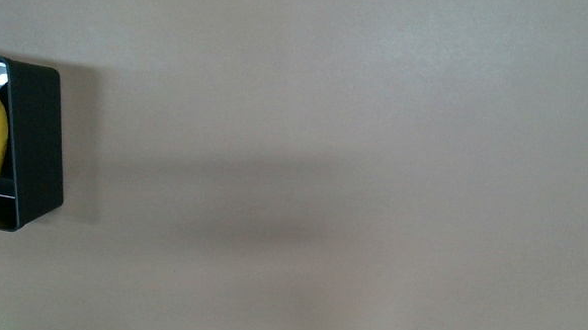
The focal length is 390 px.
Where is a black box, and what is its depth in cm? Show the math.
Pixel: (27, 189)
Opposite edges: (25, 64), (25, 223)
Size in pixels = 223 - 64 = 159 px
Physical size ≈ 22.3 cm
Distance = focal length * physical size / size in pixels = 390 * 22.3 / 159 = 54.7 cm
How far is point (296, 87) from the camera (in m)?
0.563
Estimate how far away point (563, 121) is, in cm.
53.6
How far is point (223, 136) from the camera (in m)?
0.593
